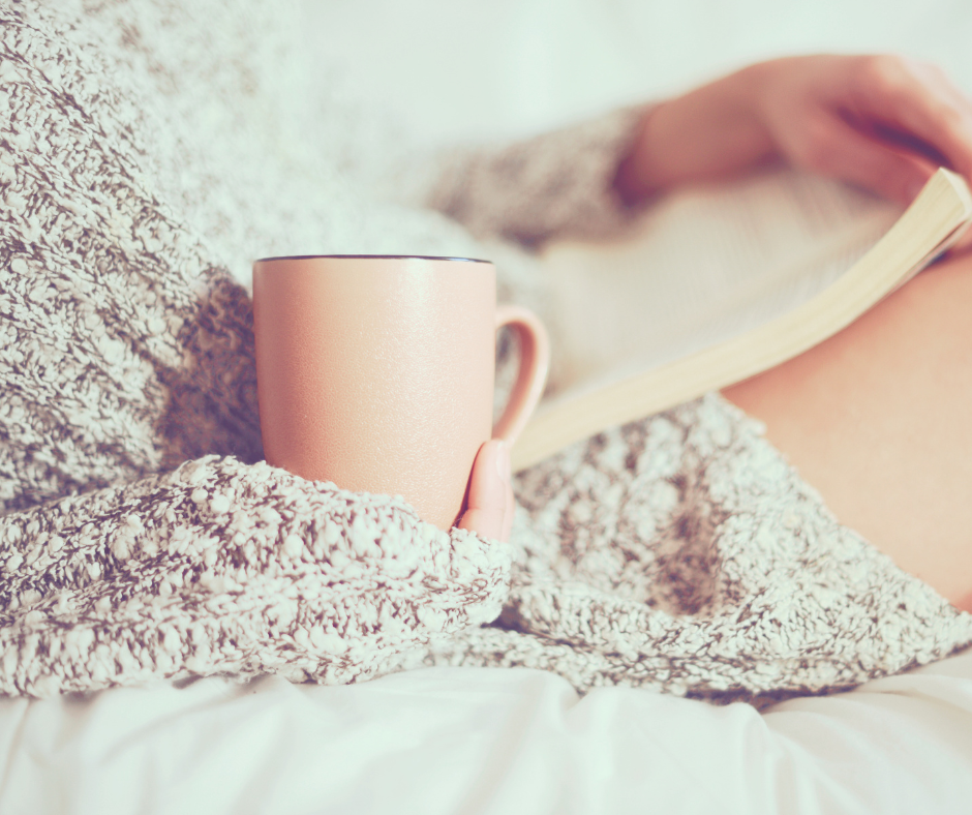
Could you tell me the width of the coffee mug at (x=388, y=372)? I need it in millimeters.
~89 millimeters.
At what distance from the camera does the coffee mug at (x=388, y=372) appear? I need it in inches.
~10.5 inches.
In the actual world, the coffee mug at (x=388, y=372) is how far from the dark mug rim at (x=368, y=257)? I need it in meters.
~0.041 meters.
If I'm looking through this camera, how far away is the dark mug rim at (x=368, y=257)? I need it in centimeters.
~25.8 centimeters.
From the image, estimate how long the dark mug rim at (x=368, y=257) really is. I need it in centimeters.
~8.2 centimeters.
